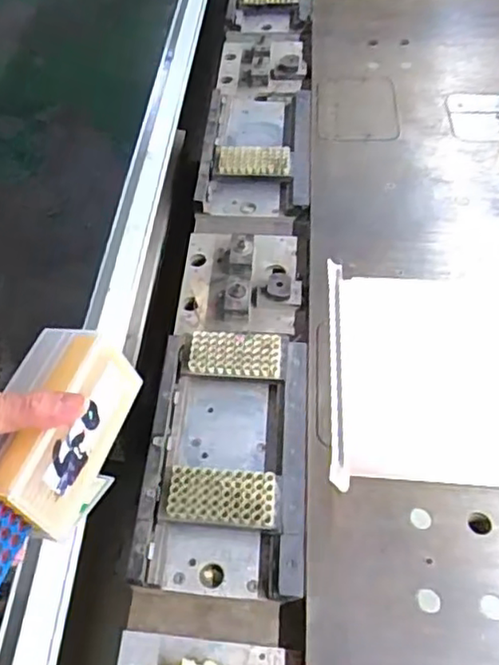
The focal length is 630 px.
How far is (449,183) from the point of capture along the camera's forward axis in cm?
88.6

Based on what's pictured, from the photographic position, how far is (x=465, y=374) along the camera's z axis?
78.1 centimetres

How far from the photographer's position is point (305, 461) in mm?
649

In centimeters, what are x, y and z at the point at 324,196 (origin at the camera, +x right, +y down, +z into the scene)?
(10.1, -18.7, 87.5)

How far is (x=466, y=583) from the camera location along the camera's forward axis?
1.902 feet

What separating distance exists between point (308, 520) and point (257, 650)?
0.398 feet

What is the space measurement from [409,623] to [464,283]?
1.317ft

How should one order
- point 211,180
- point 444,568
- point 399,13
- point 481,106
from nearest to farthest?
point 444,568 → point 211,180 → point 481,106 → point 399,13

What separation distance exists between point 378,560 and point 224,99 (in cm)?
76.1

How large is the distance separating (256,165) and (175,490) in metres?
0.499

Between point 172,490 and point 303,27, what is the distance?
0.923 meters

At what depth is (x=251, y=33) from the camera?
3.881ft

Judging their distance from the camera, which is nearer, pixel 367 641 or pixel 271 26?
pixel 367 641

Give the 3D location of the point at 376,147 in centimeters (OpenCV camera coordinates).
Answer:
(18.4, -27.2, 93.9)

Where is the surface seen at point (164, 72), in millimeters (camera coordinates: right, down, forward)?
(-156, -476, 1132)

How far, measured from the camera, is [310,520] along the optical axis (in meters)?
0.613

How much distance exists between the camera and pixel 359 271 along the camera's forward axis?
0.791m

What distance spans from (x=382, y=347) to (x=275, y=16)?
75.3cm

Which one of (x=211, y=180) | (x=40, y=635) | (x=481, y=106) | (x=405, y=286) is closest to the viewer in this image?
(x=40, y=635)

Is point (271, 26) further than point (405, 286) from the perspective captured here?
Yes

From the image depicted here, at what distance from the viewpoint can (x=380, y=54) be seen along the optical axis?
1.081 metres

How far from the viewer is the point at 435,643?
1.814 feet

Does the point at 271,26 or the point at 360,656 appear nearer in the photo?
the point at 360,656
